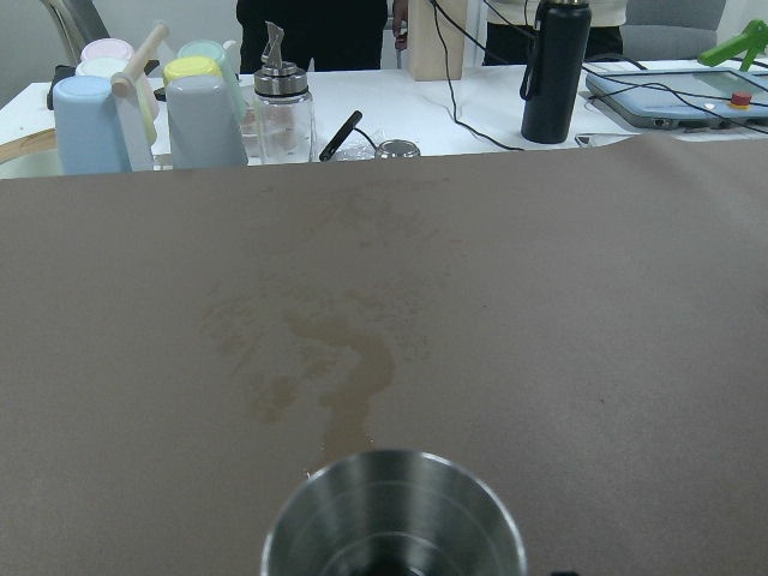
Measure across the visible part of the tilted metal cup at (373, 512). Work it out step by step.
Actual span: about 7.0 cm
Edges: (280, 512), (509, 512)
Span in the image = 509 - 280 = 229 px
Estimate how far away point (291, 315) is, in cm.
34.1
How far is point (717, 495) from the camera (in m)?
0.245
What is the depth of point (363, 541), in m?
0.202
